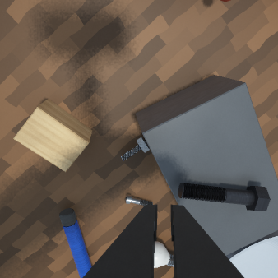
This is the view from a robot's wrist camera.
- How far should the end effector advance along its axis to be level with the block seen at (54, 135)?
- 67 millimetres
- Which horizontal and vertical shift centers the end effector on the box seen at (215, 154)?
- right 40 millimetres; up 5 millimetres
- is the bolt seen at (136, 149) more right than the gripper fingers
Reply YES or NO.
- NO
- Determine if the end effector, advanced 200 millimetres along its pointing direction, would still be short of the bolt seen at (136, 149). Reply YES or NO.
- NO
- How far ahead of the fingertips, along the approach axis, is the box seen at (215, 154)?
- 58 millimetres
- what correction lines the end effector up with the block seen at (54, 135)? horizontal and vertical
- left 86 millimetres; up 16 millimetres
